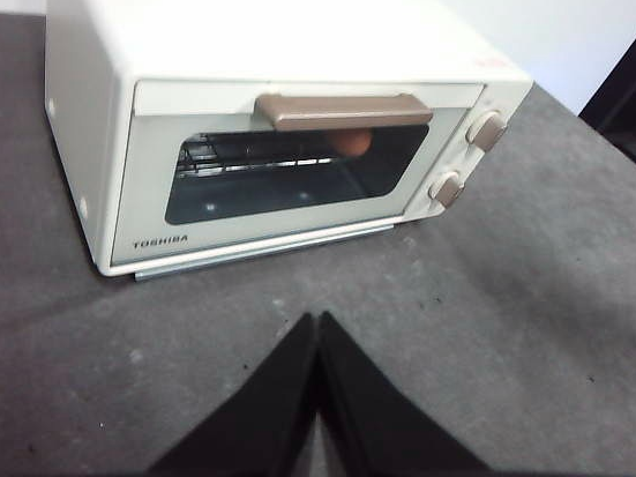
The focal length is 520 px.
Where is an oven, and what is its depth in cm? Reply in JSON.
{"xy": [230, 27], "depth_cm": 34.4}
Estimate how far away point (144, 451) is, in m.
0.34
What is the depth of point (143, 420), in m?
0.35
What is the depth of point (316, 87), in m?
0.34
